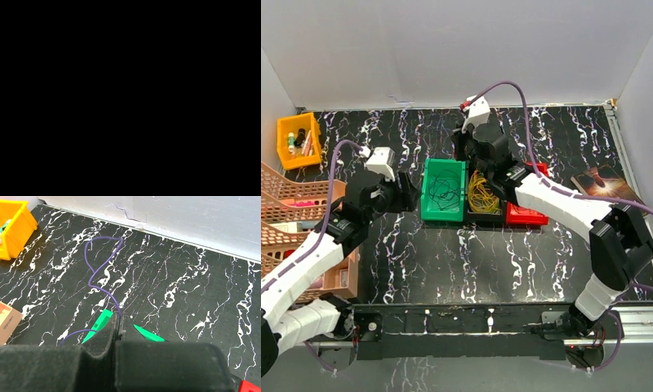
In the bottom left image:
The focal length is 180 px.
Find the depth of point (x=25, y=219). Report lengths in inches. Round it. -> 20 inches
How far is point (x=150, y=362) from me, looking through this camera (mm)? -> 32 millimeters
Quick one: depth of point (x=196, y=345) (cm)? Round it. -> 3 centimeters
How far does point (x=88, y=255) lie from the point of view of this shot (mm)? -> 497 millimeters
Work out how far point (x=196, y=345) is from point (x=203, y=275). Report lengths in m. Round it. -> 0.44 meters
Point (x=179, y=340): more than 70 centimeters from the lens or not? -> no
